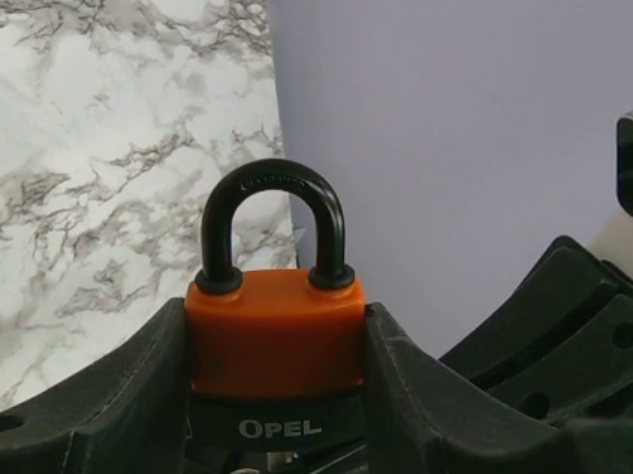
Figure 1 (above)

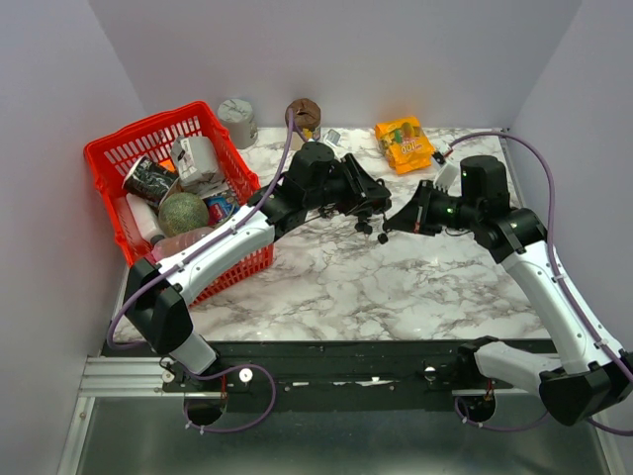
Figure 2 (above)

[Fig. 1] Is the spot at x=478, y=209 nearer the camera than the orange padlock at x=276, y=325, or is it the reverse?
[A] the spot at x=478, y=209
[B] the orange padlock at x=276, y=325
[B] the orange padlock at x=276, y=325
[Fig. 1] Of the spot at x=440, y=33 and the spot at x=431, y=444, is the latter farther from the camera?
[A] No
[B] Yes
[A] No
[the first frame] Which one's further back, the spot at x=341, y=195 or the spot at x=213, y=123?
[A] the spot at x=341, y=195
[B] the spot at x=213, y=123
[A] the spot at x=341, y=195
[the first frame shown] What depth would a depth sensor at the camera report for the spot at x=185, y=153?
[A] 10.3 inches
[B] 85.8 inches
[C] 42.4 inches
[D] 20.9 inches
[D] 20.9 inches
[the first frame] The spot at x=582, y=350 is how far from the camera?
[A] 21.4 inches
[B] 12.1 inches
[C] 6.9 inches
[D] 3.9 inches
[C] 6.9 inches
